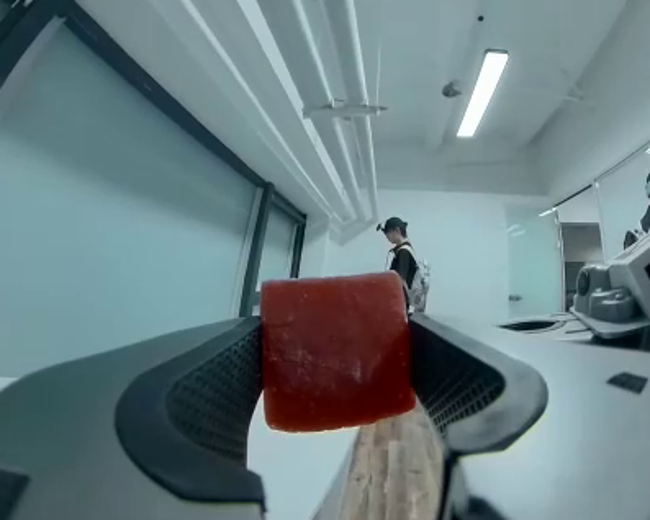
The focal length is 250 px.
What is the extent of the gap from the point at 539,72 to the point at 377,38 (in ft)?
6.198

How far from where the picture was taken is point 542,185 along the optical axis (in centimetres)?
301.9

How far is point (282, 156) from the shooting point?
1355mm

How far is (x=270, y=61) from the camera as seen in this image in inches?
32.10

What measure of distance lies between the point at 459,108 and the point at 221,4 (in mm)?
3007

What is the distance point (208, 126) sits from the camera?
1.028 m

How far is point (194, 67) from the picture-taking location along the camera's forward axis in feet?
2.063

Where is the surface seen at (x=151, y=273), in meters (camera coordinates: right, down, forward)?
(-0.765, 0.090, 0.996)

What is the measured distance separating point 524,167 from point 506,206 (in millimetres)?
837

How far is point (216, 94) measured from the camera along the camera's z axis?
0.774 meters

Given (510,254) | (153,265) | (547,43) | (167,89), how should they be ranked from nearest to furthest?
(167,89), (153,265), (547,43), (510,254)

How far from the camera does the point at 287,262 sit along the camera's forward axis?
2590mm

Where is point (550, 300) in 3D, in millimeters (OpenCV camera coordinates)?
(3291, 770, 2908)

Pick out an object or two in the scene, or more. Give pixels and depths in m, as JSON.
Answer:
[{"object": "meat", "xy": [334, 349], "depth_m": 0.117}]

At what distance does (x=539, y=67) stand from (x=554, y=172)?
6.094 ft

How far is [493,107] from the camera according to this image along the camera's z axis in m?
2.326

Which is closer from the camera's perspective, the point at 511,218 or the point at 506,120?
the point at 506,120

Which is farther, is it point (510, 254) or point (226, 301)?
point (510, 254)
